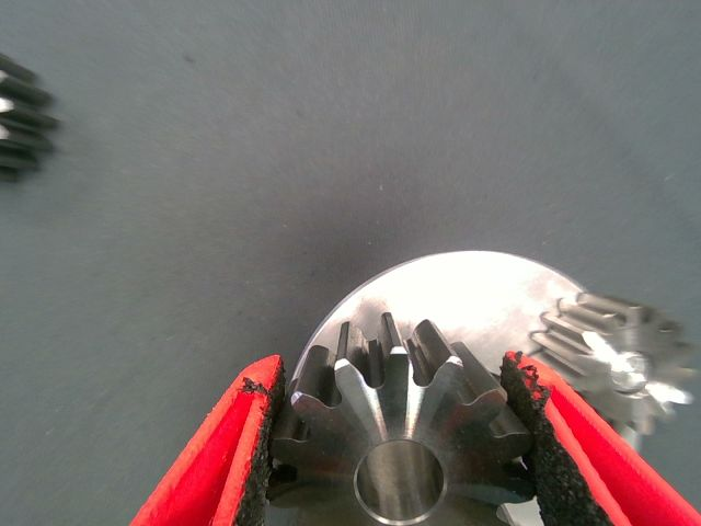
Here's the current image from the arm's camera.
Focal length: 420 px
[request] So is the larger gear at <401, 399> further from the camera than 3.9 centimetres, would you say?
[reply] Yes
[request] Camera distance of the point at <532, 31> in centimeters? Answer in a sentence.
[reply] The distance between the camera and the point at <532, 31> comes out to 14.9 centimetres.
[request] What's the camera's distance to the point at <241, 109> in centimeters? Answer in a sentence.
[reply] The image puts the point at <241, 109> at a depth of 14.2 centimetres.
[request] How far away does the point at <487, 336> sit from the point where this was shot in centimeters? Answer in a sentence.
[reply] The point at <487, 336> lies at roughly 14.8 centimetres from the camera.
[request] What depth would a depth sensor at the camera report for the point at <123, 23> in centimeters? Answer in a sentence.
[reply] The image puts the point at <123, 23> at a depth of 13.6 centimetres.
